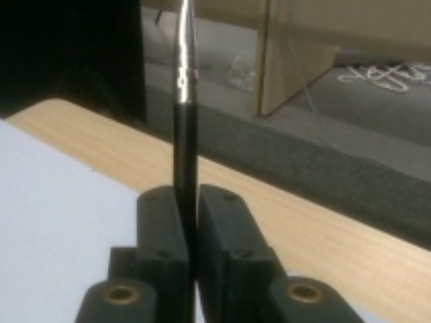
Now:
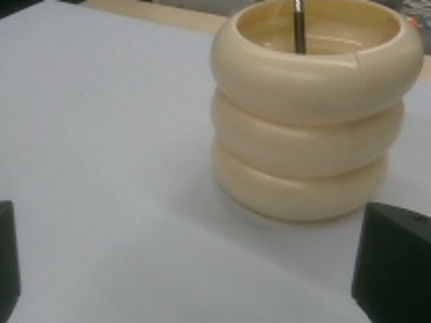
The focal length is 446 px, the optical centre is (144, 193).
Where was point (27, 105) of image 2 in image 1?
out of view
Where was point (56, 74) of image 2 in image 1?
out of view
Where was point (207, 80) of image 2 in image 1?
hidden
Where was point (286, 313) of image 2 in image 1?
out of view
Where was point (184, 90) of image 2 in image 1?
hidden
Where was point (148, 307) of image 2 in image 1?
out of view
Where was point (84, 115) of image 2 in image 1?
out of view
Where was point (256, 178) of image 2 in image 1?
out of view
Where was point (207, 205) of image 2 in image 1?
out of view
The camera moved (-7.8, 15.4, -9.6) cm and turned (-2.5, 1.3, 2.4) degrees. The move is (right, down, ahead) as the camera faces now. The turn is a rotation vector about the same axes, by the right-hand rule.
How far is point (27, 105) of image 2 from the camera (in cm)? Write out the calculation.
Match in image 1: out of view, so can't triangulate
Depth by eye ≈ 39.4 cm
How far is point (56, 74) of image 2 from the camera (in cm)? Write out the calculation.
Match in image 1: out of view, so can't triangulate
Depth by eye ≈ 43.5 cm
